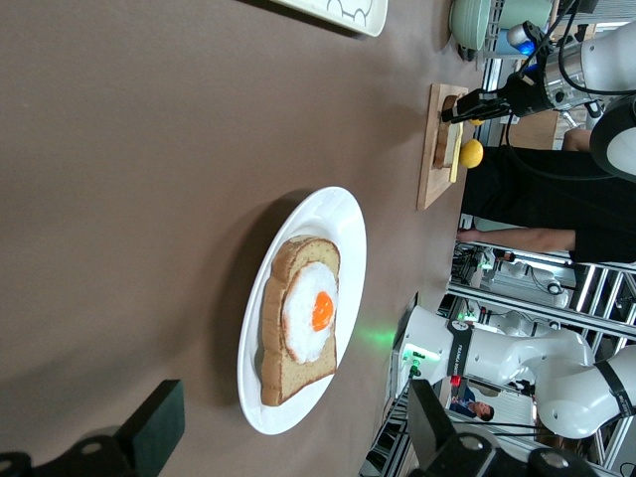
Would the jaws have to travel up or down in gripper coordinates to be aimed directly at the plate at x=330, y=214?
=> up
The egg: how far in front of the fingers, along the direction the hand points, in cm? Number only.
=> 16.2
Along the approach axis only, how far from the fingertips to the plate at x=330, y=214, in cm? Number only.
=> 20.1
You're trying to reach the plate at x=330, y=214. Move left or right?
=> right
